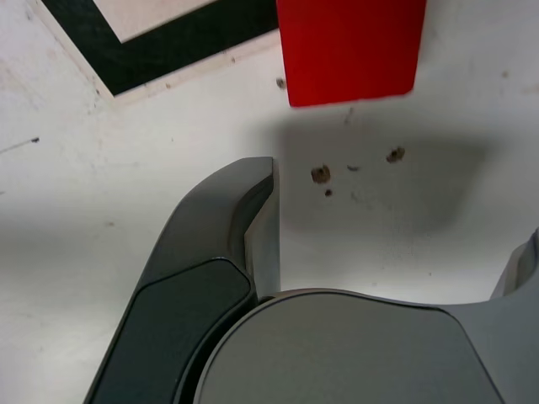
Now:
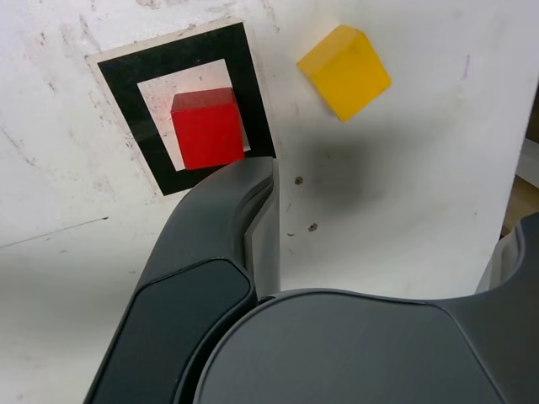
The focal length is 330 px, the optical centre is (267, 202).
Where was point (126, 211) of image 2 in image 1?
[63, 127]
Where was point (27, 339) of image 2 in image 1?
[14, 296]
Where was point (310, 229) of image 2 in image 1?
[389, 158]
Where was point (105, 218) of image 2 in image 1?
[35, 140]
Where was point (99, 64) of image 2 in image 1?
out of view
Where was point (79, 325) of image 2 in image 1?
[66, 285]
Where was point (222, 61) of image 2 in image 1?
out of view
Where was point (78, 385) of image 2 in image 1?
[94, 344]
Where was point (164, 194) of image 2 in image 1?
[114, 93]
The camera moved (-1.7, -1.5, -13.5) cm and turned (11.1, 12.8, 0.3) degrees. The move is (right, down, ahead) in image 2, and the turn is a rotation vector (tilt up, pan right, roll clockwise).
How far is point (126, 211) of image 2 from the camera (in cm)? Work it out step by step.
In image 1: (63, 127)
Lens distortion: small
Corrected for the turn = (63, 127) rotated by (-11.1, -12.8, -0.3) degrees = (-50, 186)
Parallax in x = -50 - 126 = -176 px
Pixels from centre = -50 - 267 = -317 px
Depth = (focal length * move right - pixels from centre * move ahead) / parallax = (330 * (-1.7) - (-317) * (-13.5)) / (-176) = (-561 - 4279.5) / (-176) = -4840.5 / (-176) = 27.5 cm
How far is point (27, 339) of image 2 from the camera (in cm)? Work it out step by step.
In image 1: (14, 296)
Lens distortion: small
Corrected for the turn = (14, 296) rotated by (-11.1, -12.8, -0.3) degrees = (-165, 408)
Parallax in x = -165 - 27 = -192 px
Pixels from centre = -165 - 267 = -432 px
Depth = (focal length * move right - pixels from centre * move ahead) / parallax = (330 * (-1.7) - (-432) * (-13.5)) / (-192) = (-561 - 5832) / (-192) = -6393 / (-192) = 33.3 cm
